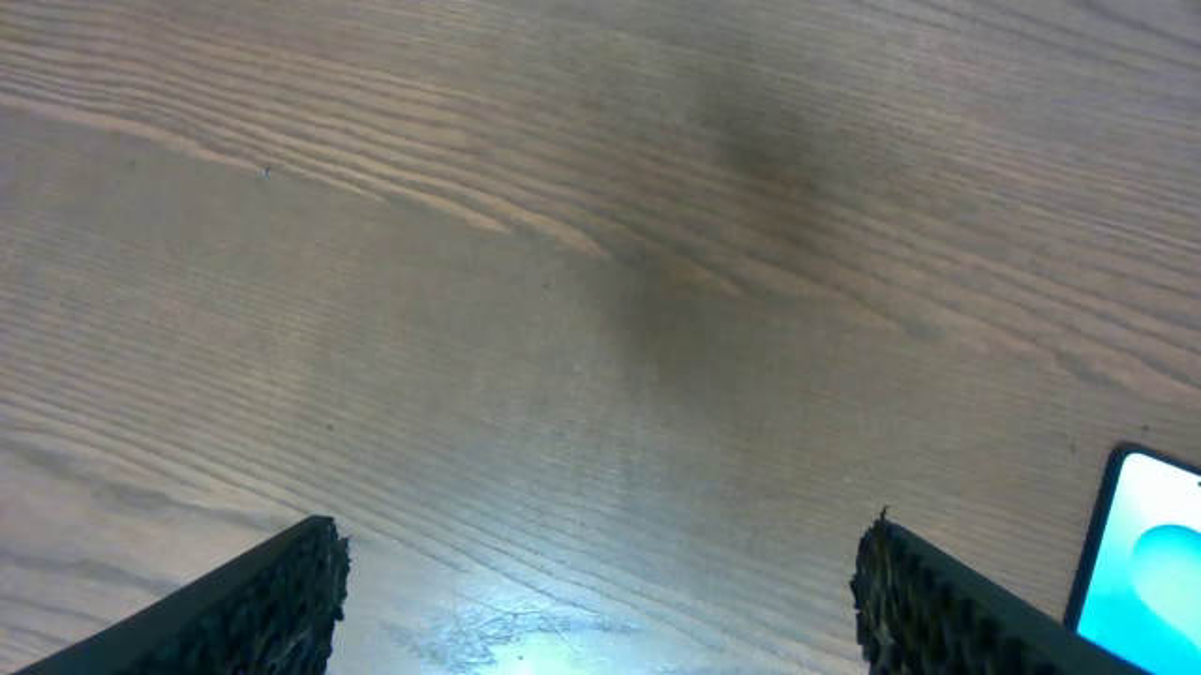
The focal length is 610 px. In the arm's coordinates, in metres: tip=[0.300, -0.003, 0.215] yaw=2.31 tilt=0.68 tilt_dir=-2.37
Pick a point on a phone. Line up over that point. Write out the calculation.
Phone: pixel (1136, 589)
Where the gripper would land: (612, 499)
Error right in the image ≈ 0.251 m
Error up in the image ≈ -0.039 m
Image right, in the arm's axes = (cos(yaw), sin(yaw)) = (cos(2.31), sin(2.31)) = (-0.674, 0.739)
Image up, in the arm's axes = (-sin(yaw), cos(yaw)) = (-0.739, -0.674)
Move = error right × image right + error up × image up = 0.251 × (-0.674, 0.739) + (-0.039) × (-0.739, -0.674) = (-0.140, 0.212) m
Target = tip + move = (0.300, -0.003) + (-0.140, 0.212) = (0.160, 0.209) m
Length of the move = √((-0.140)² + 0.212²) = 0.254 m
Lined up to begin with (within 0.02 m)? 0.254 ≥ 0.02, so no
